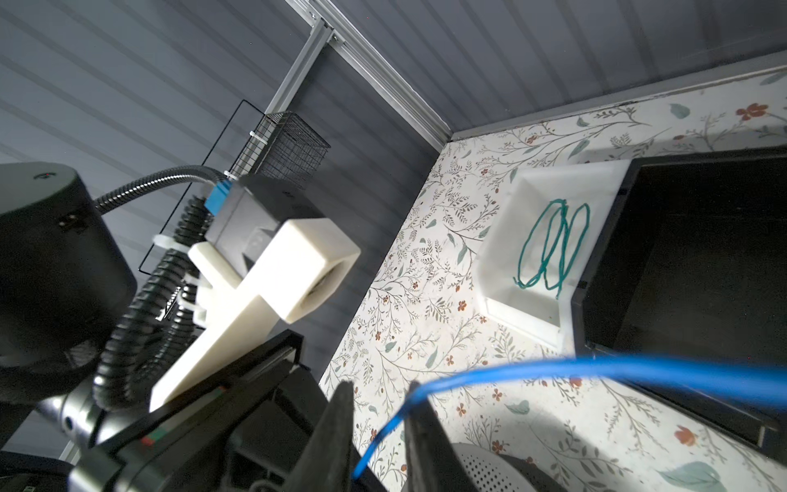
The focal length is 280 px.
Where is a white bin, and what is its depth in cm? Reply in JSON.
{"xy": [531, 178], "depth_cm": 34.9}
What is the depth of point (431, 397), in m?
0.403
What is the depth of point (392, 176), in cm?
72.5
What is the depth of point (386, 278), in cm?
64.5
